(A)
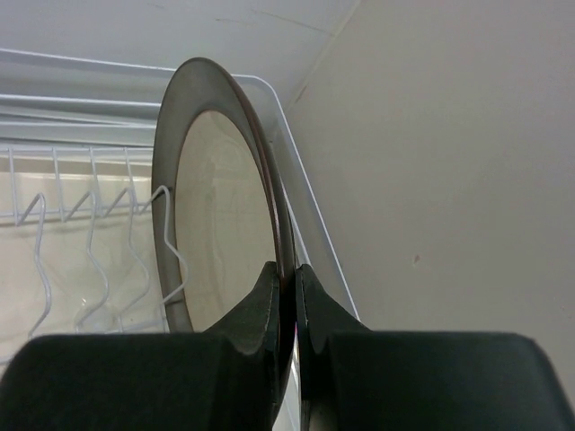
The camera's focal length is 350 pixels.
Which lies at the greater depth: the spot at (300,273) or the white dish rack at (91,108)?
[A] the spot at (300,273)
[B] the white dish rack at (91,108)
B
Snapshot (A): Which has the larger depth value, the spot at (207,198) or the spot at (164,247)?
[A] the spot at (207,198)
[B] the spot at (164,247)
B
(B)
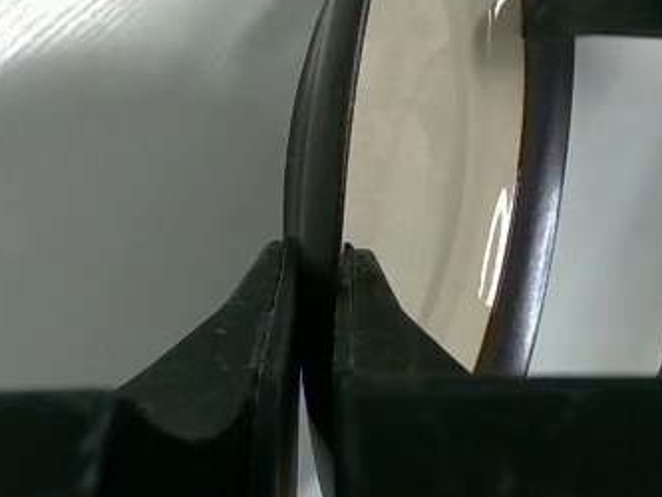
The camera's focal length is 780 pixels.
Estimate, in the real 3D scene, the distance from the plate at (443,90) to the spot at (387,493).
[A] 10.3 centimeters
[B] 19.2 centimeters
B
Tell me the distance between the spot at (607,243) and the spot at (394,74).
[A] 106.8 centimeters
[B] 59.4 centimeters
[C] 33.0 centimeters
C
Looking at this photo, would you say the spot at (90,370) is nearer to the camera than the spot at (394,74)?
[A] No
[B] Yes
A
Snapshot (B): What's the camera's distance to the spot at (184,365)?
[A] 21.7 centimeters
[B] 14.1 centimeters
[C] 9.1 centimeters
C
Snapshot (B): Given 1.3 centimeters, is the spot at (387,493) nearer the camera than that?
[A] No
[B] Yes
A
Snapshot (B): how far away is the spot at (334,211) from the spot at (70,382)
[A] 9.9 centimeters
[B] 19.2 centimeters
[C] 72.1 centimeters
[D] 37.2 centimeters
B
